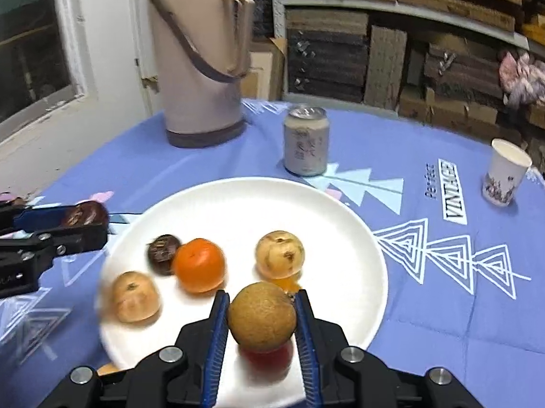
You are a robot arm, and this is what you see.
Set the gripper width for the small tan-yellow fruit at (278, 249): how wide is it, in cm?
About 4 cm across.
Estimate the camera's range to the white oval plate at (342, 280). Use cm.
It's about 26 cm away.
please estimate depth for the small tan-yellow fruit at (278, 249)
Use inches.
The camera is 10 in from the small tan-yellow fruit at (278, 249).
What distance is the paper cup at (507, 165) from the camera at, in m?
Looks like 0.29 m.
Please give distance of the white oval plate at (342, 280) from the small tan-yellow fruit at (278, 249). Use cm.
About 7 cm.
